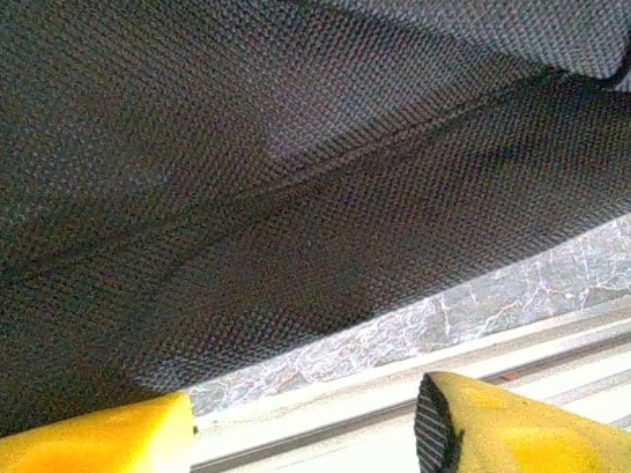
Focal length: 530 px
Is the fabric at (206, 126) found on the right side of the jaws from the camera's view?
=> no
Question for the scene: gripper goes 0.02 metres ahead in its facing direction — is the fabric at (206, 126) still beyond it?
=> no
